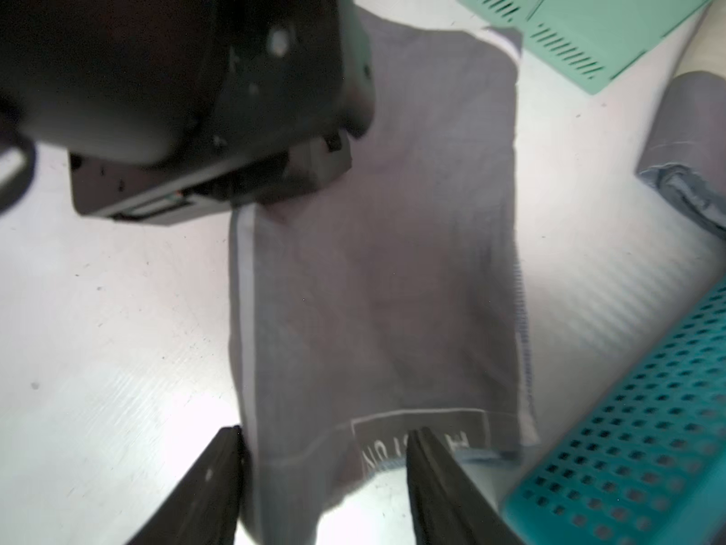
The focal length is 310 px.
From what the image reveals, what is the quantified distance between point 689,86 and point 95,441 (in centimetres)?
48.5

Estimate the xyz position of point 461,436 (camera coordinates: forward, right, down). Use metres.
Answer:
(0.196, 0.059, 0.095)

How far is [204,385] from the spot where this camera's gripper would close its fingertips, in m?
0.121

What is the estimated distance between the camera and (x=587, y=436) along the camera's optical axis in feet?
0.681

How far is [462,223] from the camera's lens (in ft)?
0.720

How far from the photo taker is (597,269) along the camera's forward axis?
250mm

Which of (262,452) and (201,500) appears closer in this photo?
(201,500)

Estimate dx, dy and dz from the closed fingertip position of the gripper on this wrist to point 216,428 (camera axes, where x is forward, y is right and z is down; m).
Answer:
(0.080, -0.079, 0.037)

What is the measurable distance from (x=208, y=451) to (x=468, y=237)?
19.3 cm

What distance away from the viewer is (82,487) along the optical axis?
155 mm

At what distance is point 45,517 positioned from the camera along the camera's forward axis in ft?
0.488

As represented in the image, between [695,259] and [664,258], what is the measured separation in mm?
29

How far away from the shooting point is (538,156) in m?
0.257

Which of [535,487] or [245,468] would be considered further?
[535,487]

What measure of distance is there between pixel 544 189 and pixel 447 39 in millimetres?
131

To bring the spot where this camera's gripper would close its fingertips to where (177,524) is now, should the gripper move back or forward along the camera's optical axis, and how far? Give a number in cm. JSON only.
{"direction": "back", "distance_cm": 3.8}

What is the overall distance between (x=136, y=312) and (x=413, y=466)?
177 millimetres

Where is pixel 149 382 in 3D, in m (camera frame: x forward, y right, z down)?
(0.170, -0.128, 0.061)

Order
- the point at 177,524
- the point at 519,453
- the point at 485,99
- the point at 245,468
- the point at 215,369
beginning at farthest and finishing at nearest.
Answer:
the point at 485,99, the point at 519,453, the point at 215,369, the point at 245,468, the point at 177,524

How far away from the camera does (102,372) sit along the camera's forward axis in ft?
0.543

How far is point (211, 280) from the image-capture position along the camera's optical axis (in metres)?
0.187

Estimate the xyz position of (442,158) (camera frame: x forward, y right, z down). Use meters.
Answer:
(0.220, 0.054, -0.074)

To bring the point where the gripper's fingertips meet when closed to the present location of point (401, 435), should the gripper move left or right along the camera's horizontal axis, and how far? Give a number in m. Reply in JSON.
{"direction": "right", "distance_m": 0.030}

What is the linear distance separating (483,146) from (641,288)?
161mm

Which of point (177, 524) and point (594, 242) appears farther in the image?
point (594, 242)

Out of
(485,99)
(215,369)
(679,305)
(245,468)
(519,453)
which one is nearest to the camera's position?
(245,468)

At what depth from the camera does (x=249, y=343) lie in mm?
96
